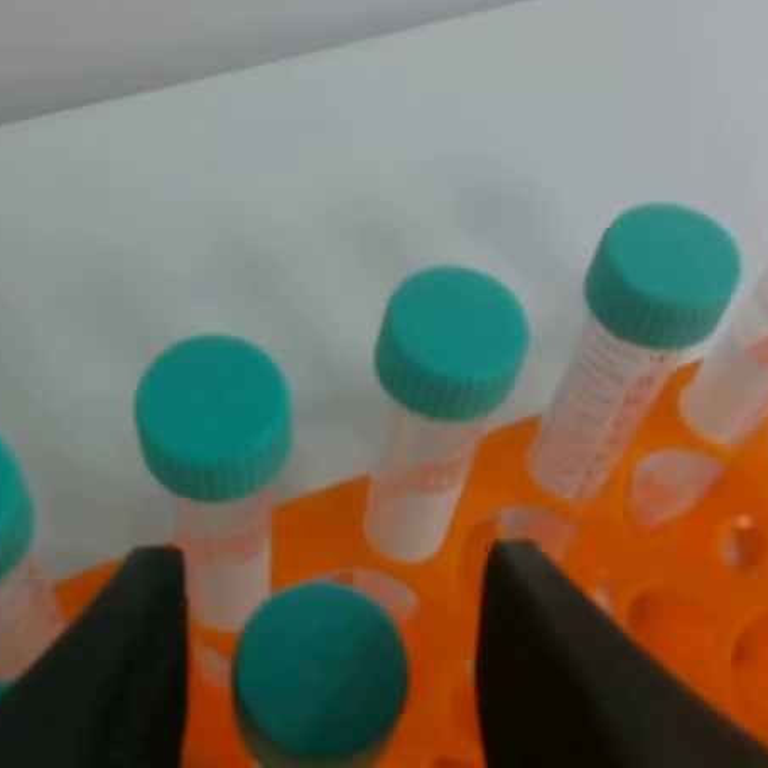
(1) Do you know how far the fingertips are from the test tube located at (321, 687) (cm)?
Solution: about 1.8 cm
